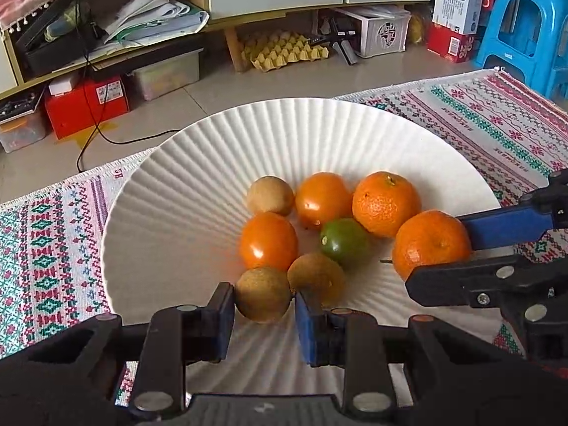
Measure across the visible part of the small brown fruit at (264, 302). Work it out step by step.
True size ~ 2.2 cm
Edges: (261, 268), (266, 321)
Size in pixels = sqrt((266 - 261)**2 + (321 - 268)**2) = 53 px
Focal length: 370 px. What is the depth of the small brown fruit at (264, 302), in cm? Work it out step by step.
Depth = focal length * true size / size in pixels = 370 * 2.2 / 53 = 15.4 cm
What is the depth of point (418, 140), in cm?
22.2
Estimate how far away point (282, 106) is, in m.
0.249
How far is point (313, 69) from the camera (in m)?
1.151
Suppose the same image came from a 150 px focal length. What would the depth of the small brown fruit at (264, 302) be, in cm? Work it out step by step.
Depth = focal length * true size / size in pixels = 150 * 2.2 / 53 = 6.2 cm
